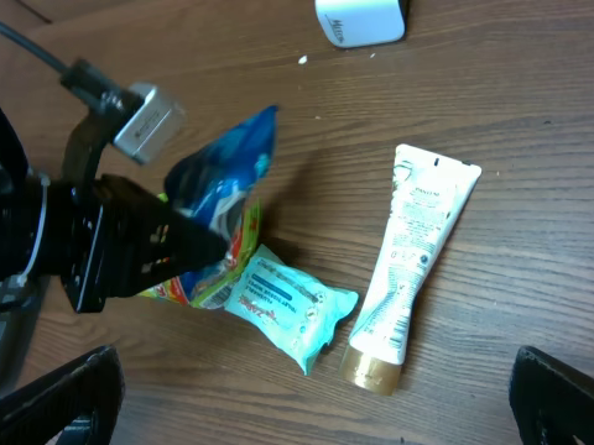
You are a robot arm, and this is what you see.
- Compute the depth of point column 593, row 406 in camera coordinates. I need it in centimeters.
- Roughly 6.5 cm from the viewpoint.
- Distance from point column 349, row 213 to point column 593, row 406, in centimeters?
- Roughly 34.4 cm.
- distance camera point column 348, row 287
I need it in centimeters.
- The depth is 38.8 cm.
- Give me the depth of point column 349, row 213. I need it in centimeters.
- About 40.7 cm.
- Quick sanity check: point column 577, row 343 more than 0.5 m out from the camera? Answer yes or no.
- No.
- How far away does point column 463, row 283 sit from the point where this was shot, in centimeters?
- 33.7 cm from the camera.
